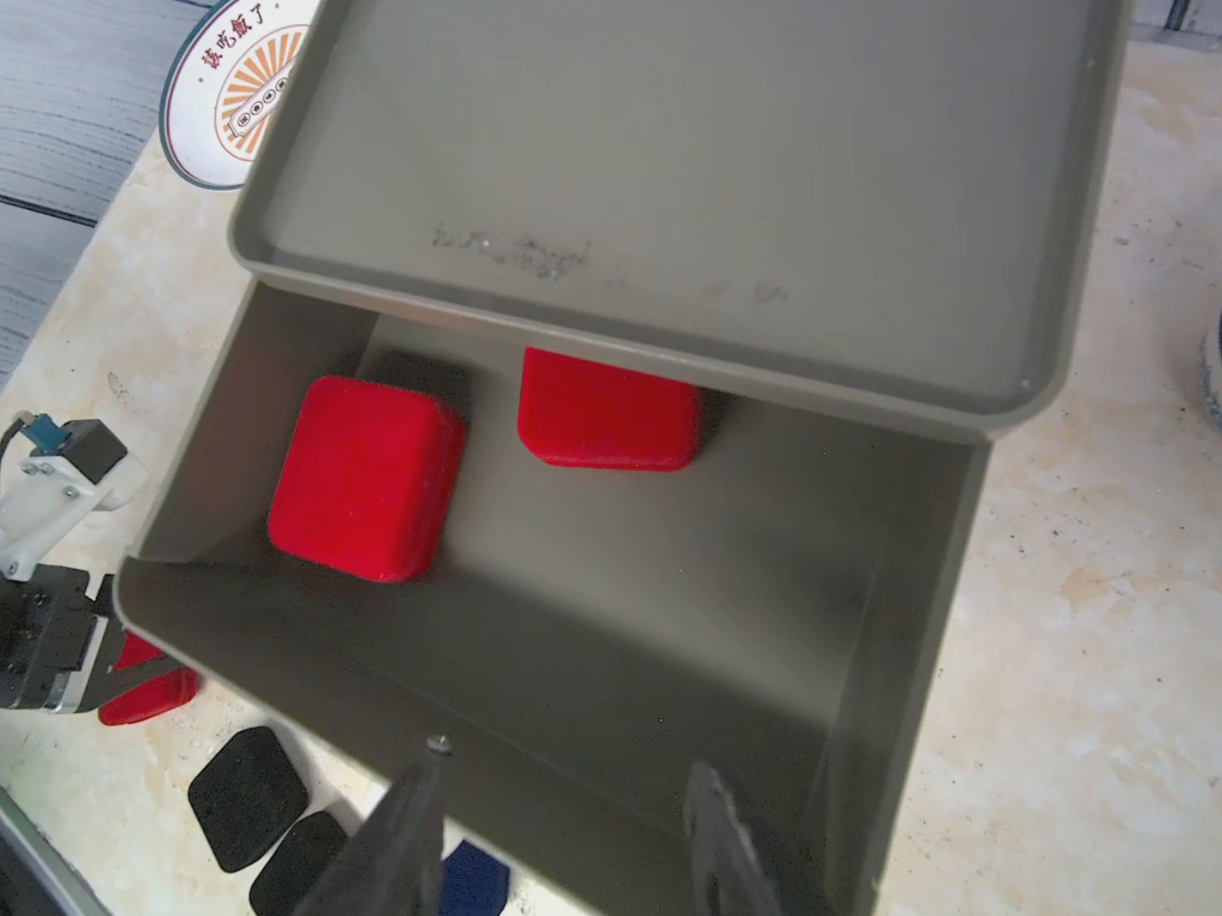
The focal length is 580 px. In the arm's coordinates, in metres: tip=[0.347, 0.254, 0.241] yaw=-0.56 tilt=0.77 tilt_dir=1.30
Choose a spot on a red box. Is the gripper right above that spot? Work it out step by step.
Red box: pixel (373, 462)
Where the gripper would land: (640, 710)
Error right in the image ≈ -0.079 m
Error up in the image ≈ 0.066 m
Image right, in the arm's axes = (cos(yaw), sin(yaw)) = (cos(-0.56), sin(-0.56)) = (0.847, -0.531)
Image up, in the arm's axes = (-sin(yaw), cos(yaw)) = (0.531, 0.847)
Move = error right × image right + error up × image up = -0.079 × (0.847, -0.531) + 0.066 × (0.531, 0.847) = (-0.032, 0.098) m
New position = tip + move = (0.347, 0.254) + (-0.032, 0.098) = (0.315, 0.352) m
Length of the move = √((-0.032)² + 0.098²) = 0.103 m
Lined up (within 0.02 m)? 0.103 ≥ 0.02, so no
